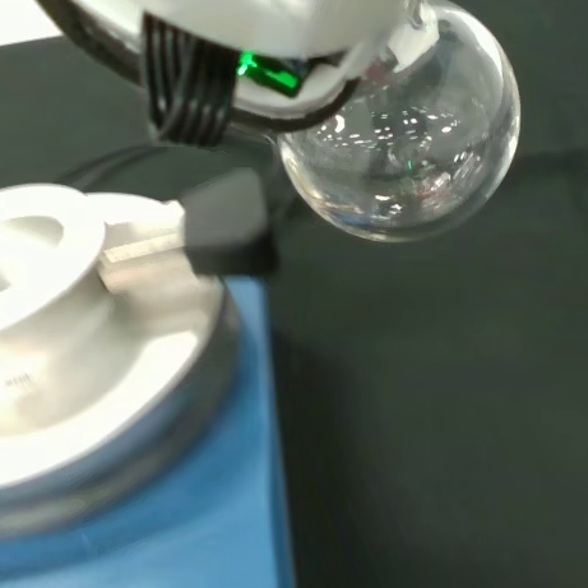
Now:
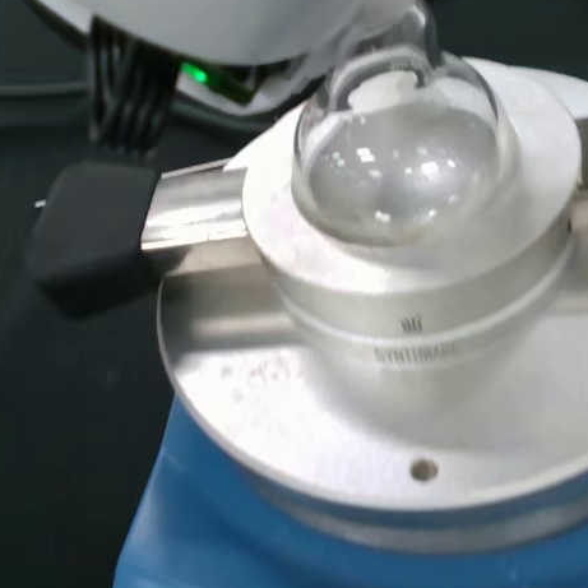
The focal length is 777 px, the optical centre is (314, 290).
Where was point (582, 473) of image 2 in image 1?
[102, 441]
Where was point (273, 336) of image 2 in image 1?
out of view
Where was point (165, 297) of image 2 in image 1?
out of view
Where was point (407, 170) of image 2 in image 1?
out of view
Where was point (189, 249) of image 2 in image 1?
out of view
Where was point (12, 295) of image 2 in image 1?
out of view
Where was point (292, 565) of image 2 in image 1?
out of view
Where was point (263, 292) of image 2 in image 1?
out of view
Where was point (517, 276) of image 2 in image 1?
[62, 319]
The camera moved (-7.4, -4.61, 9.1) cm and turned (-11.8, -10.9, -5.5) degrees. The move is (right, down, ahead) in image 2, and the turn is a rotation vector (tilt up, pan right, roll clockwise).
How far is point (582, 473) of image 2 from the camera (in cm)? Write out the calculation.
Match in image 1: (102, 441)
Lens distortion: small
Corrected for the turn = (102, 441) rotated by (11.8, 10.9, 5.5) degrees = (252, 264)
Parallax in x = 252 - 582 = -330 px
Pixels from centre = 252 - 314 = -62 px
Depth = (focal length * move right - pixels from centre * move ahead) / parallax = (777 * (-7.4) - (-62) * 9.1) / (-330) = (-5749.8 - (-564.2)) / (-330) = -5185.6 / (-330) = 15.7 cm
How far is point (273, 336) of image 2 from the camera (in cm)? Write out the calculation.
Match in image 1: out of view, so can't triangulate
Depth: about 19.5 cm
